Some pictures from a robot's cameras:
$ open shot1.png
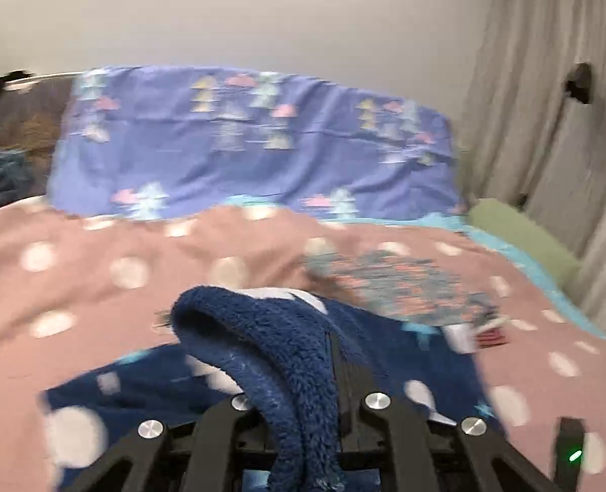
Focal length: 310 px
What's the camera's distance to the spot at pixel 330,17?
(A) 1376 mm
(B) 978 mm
B

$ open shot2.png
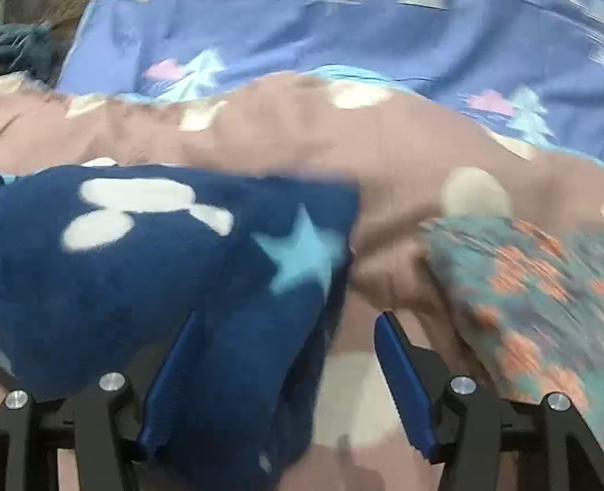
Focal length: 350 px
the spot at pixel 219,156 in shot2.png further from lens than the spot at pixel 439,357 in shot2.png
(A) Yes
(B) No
A

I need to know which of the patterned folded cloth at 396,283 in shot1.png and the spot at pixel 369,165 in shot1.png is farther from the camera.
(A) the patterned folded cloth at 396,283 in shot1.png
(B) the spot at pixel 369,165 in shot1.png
B

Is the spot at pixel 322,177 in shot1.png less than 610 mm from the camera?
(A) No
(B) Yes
A

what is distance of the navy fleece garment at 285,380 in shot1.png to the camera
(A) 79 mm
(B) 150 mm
A

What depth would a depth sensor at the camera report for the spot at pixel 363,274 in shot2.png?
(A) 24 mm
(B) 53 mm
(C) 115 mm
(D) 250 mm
D

